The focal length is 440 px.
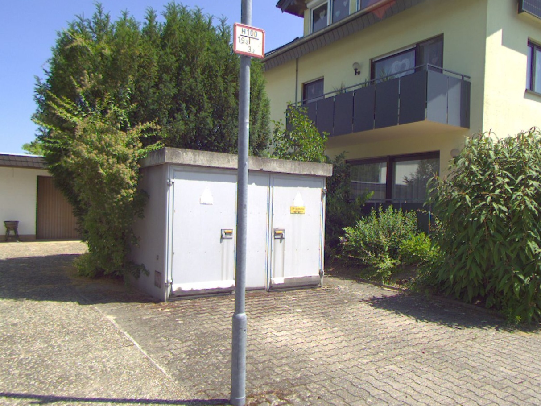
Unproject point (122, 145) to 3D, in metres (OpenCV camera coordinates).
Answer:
(-2.22, -0.83, 6.55)

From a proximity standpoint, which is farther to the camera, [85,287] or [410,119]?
[410,119]

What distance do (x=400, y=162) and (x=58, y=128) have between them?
8830mm

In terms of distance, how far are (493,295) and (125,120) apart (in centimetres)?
630

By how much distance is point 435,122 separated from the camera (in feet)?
34.6

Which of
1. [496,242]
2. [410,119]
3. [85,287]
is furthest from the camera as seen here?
[410,119]

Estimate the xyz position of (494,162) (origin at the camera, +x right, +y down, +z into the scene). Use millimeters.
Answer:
(3232, -562, 6456)

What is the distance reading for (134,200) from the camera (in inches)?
265

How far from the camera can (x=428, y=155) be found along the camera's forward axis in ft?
38.6

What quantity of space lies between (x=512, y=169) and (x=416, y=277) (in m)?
2.23

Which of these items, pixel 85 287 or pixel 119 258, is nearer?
pixel 85 287

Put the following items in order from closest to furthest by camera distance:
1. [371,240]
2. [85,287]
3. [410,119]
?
[85,287], [371,240], [410,119]

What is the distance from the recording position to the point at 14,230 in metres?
14.4

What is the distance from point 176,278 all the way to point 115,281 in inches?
77.5

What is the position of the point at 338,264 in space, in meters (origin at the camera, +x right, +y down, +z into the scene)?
(1.43, 1.25, 9.29)

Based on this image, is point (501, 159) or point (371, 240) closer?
point (501, 159)

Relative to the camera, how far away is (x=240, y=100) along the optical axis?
10.3 ft

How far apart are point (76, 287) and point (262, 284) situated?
2.98m

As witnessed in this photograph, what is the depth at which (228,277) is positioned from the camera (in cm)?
663

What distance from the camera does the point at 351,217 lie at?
32.5 feet

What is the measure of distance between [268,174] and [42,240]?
33.6 ft

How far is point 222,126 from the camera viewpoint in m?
8.11

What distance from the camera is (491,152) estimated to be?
6414 millimetres
